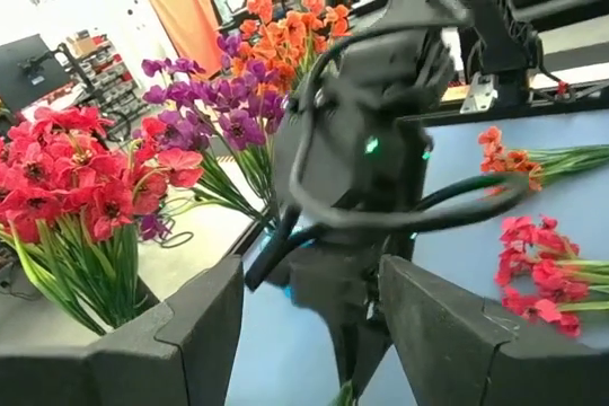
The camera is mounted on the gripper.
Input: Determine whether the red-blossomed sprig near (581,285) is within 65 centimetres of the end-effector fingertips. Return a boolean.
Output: true
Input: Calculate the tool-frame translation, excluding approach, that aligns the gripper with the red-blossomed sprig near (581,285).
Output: 27.1 centimetres right / 13.0 centimetres down
